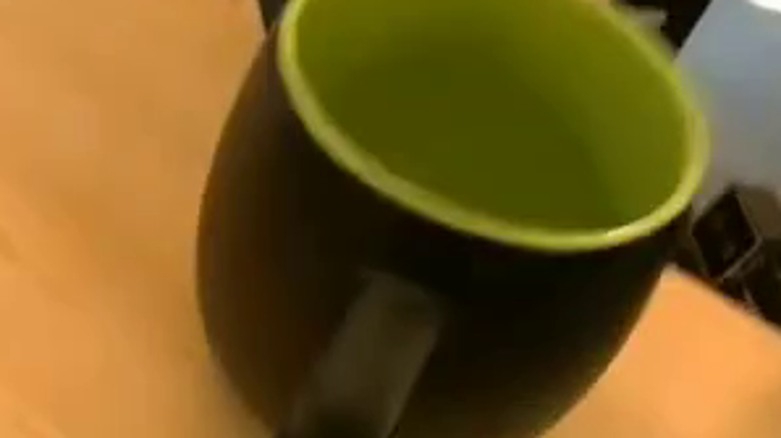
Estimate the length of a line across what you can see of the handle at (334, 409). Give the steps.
Physical size ≈ 1.7 cm
Edges: (302, 393), (391, 437)
Size in the image = sqrt((391 - 302)^2 + (437 - 393)^2) = 99 px
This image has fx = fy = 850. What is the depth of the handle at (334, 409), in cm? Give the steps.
Depth = focal length * physical size / size in the image = 850 * 1.7 / 99 = 14.6 cm
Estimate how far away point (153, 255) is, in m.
0.263
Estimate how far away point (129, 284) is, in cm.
25.5
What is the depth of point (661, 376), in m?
0.260
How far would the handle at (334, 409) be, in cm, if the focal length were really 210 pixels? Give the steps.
Depth = focal length * physical size / size in the image = 210 * 1.7 / 99 = 3.6 cm
